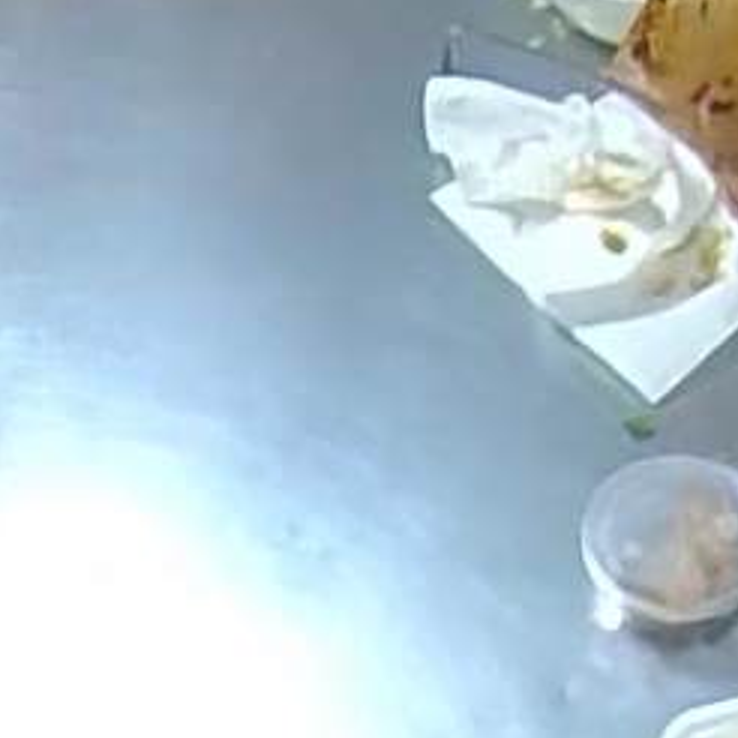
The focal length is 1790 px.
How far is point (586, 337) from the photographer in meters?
0.78

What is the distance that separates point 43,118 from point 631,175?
32.0 cm

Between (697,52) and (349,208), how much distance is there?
0.642 feet

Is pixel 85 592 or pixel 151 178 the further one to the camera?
pixel 151 178

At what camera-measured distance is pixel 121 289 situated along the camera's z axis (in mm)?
830

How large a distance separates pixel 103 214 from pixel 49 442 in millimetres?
141

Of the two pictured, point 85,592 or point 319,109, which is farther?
point 319,109

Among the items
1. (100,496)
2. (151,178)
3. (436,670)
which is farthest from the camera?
(151,178)

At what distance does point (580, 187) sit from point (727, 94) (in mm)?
160

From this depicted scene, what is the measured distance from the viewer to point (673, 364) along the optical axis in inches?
29.72

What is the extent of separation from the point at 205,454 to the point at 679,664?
22.1 cm

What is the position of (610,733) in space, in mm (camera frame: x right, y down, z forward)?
(90, 136, 671)

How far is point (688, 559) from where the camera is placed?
2.218 feet

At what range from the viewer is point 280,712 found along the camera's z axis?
69.7 cm

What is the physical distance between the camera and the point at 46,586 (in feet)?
2.46

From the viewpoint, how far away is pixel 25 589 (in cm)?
75.1

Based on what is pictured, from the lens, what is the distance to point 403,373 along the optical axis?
796 mm

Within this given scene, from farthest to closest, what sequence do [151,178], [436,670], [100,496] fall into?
[151,178], [100,496], [436,670]

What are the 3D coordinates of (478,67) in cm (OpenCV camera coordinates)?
(5.1, -14.2, 83.3)

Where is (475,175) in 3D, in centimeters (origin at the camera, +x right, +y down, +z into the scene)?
(5.0, -9.1, 83.3)

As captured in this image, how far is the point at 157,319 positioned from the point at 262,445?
0.09 meters

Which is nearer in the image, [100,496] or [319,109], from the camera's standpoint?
[100,496]

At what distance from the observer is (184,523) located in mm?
749
